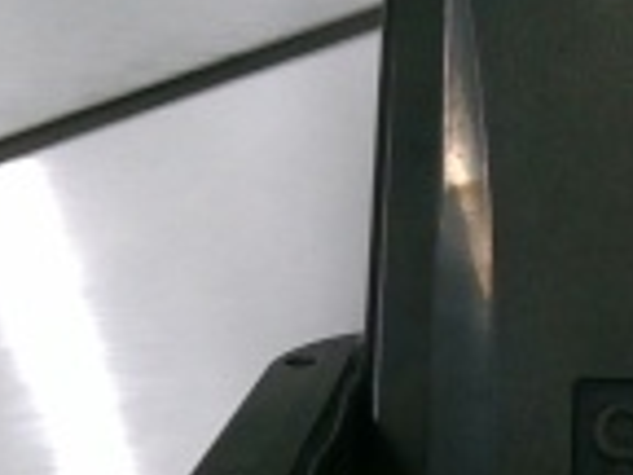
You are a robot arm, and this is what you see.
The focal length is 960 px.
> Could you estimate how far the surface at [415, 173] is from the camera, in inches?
3.3
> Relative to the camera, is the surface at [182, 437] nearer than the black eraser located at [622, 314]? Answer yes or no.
No
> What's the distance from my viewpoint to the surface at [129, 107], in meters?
0.132
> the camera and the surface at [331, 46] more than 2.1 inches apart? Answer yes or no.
Yes
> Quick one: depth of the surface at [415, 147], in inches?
3.3
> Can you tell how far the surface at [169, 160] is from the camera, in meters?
0.129
